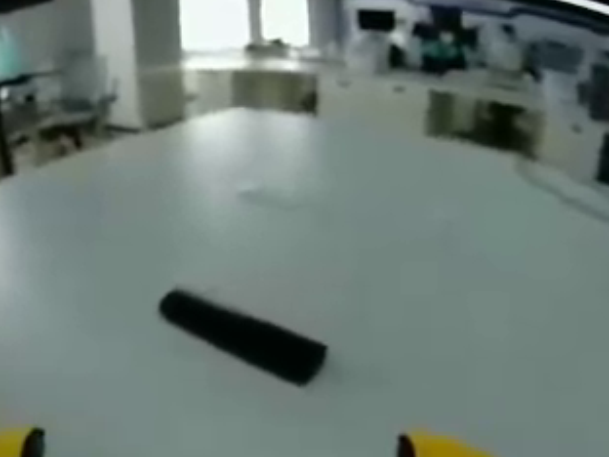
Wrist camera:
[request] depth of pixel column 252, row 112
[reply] 1.215 m, roughly.
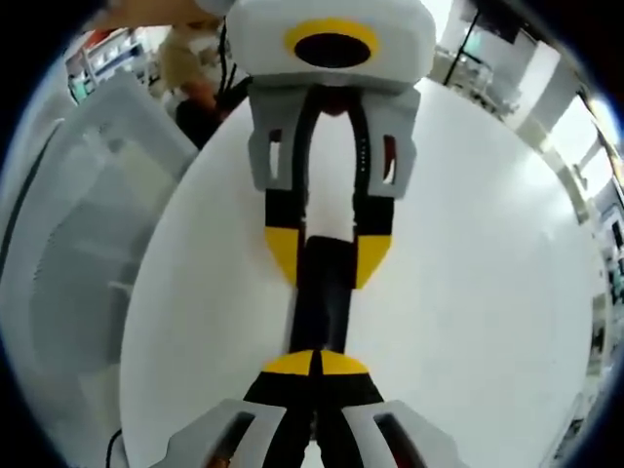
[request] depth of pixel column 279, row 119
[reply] 0.090 m, roughly.
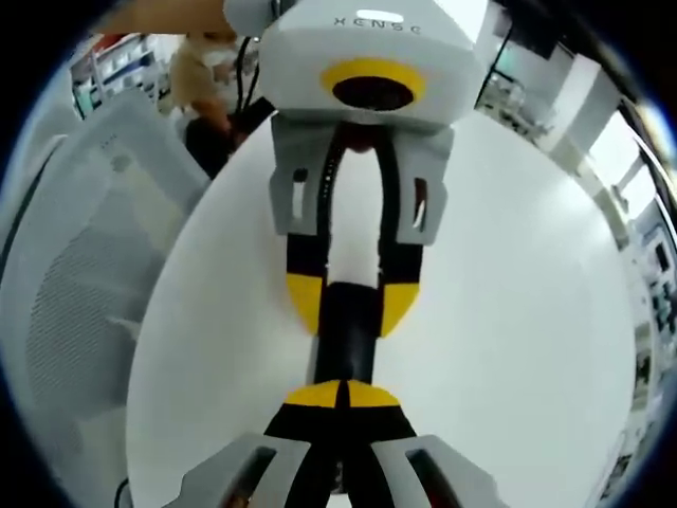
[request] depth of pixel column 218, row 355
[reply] 0.139 m, roughly.
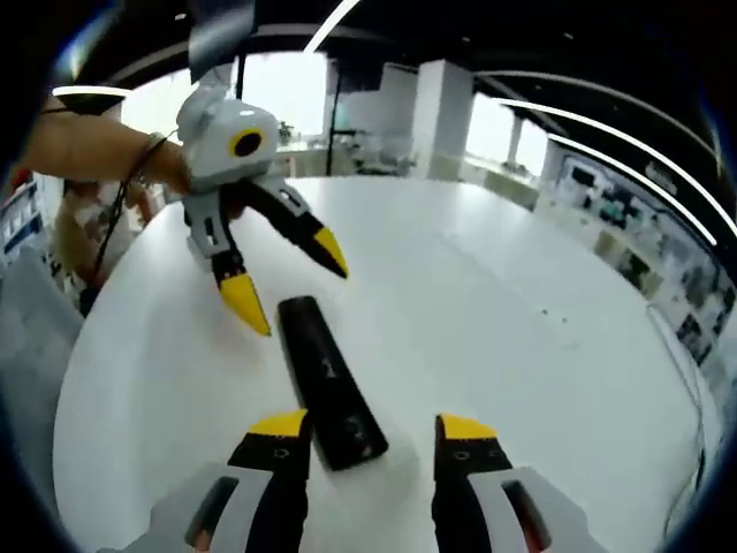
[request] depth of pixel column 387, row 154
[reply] 2.664 m, roughly.
